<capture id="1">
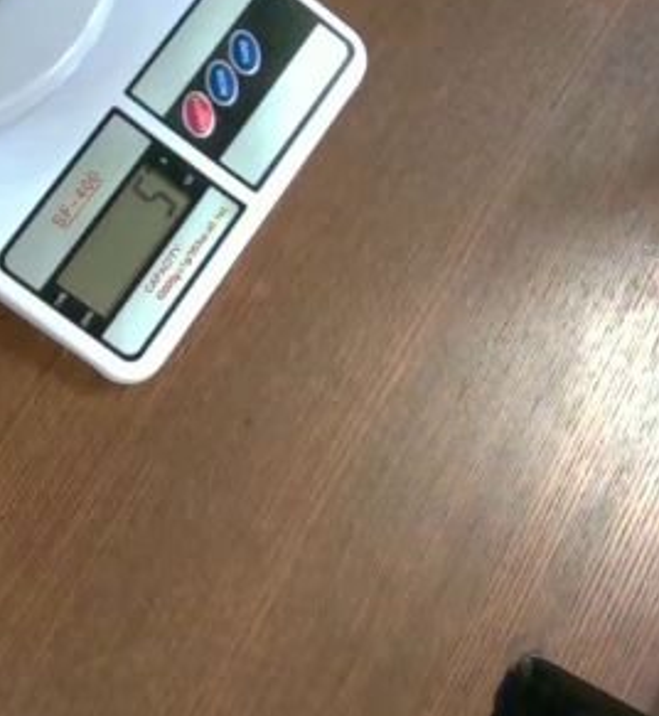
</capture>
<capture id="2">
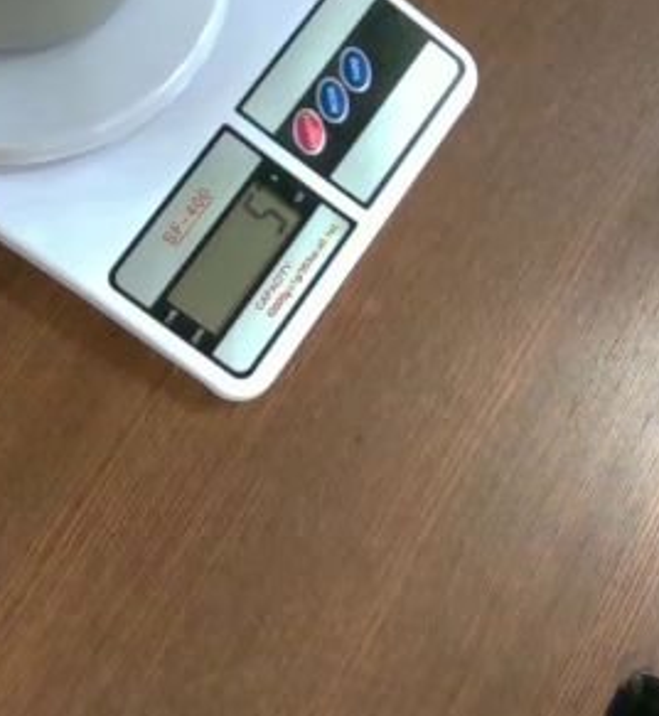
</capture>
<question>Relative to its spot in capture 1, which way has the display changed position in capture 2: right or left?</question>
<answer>right</answer>
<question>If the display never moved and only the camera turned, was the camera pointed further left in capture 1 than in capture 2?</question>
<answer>no</answer>
